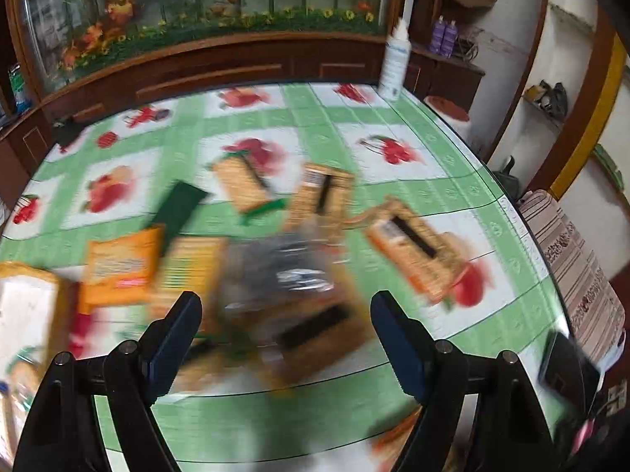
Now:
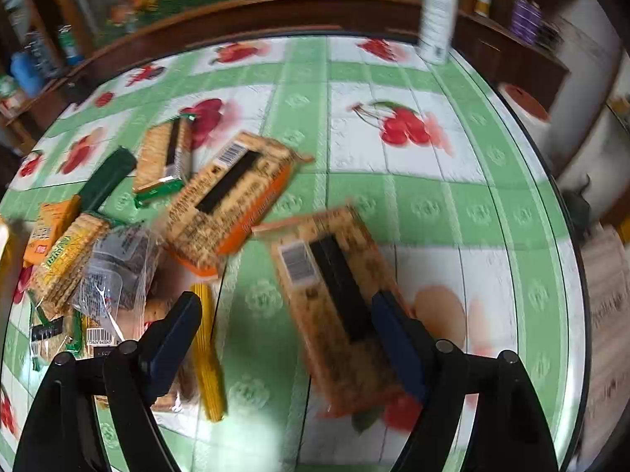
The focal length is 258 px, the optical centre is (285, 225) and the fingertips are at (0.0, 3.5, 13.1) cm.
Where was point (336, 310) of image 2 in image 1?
[419, 247]
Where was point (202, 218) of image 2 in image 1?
[321, 218]
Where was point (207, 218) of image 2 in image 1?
[324, 218]
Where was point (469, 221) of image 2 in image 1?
[447, 198]
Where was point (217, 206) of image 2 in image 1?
[323, 210]
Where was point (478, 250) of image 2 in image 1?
[457, 211]
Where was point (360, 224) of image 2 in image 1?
[405, 206]
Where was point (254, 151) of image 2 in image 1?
[328, 175]
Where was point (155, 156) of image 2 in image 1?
[245, 184]
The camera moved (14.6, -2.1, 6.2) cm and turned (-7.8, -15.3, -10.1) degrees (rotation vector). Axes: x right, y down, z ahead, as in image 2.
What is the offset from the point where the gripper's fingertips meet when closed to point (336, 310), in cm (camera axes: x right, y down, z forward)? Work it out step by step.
Match in image 1: (419, 247)
Lens distortion: too large to triangulate
Depth by eye ≈ 11.6 cm
Right of the camera ≈ 2.4 cm
Down from the camera ≈ 4.0 cm
Offset = (right, down, depth) - fingertips = (2.4, 4.0, 11.6) - (0.0, 3.5, 13.1) = (2.4, 0.5, -1.5) cm
Would closing now pinch that exact spot? maybe
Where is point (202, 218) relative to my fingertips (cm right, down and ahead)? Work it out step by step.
Match in image 1: (321, 218)
Lens distortion: small
Without the rotation = (321, 218) rotated by (7.8, 15.3, 10.1) degrees = (400, 194)
Shift in x = 400 - 202 = 198 px
Pixels from centre = 400 - 285 = 115 px
Depth = (focal length * move right - pixels from centre * move ahead) / shift = (258 * 14.6 - 115 * 6.2) / 198 = (3766.8 - 713) / 198 = 3053.8 / 198 = 15.4 cm
Right of the camera ≈ -5.2 cm
Down from the camera ≈ -0.4 cm
Offset = (right, down, depth) - fingertips = (-5.2, -0.4, 15.4) - (0.0, 3.5, 13.1) = (-5.2, -3.9, 2.3) cm
Would closing now pinch that exact spot? no
